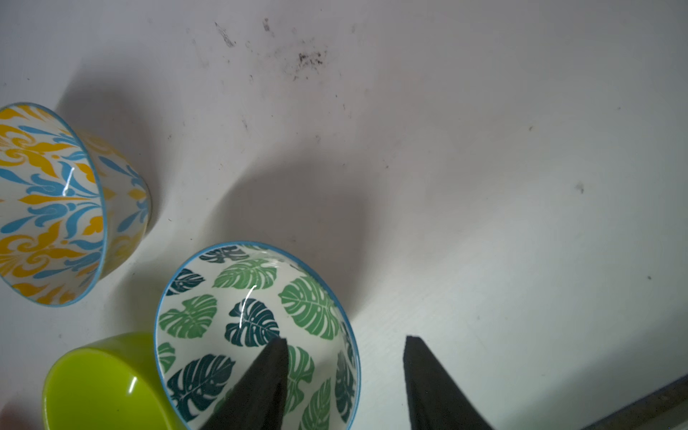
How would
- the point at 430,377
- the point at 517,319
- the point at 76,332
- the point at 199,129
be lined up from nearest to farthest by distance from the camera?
1. the point at 430,377
2. the point at 517,319
3. the point at 199,129
4. the point at 76,332

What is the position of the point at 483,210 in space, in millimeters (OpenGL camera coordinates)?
(85, 1, -148)

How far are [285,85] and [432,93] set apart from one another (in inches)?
3.86

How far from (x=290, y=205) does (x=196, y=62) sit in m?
0.123

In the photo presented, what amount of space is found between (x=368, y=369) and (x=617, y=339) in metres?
0.150

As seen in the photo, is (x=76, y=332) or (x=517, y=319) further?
(x=76, y=332)

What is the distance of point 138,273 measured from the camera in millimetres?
210

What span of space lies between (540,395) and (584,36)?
0.197m

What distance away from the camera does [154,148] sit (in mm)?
194

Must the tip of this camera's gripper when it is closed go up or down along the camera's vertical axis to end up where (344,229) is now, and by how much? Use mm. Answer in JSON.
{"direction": "up", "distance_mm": 40}

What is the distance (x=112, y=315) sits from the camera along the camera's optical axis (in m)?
0.222

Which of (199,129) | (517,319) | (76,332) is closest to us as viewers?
(517,319)

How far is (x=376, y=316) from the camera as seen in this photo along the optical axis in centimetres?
16.8

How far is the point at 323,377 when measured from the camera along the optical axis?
0.167m

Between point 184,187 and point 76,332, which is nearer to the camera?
point 184,187

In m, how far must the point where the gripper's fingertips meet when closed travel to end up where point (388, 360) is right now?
0.093

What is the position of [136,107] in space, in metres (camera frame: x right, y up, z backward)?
(-0.167, 0.079, -0.194)

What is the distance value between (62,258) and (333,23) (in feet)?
0.841

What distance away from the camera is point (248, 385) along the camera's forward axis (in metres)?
0.069

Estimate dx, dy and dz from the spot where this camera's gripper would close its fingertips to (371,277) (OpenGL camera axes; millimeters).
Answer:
(19, 9, -71)

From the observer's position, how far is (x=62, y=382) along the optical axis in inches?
6.84

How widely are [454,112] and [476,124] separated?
0.014 metres

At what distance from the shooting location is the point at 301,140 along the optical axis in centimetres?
16.8

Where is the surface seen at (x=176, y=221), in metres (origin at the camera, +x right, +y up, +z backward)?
(-0.136, -0.007, -0.196)

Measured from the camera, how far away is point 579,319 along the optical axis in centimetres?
14.2

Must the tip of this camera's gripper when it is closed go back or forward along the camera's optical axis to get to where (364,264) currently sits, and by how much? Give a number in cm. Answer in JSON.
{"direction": "forward", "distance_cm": 7.2}

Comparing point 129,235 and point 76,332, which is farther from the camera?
point 76,332
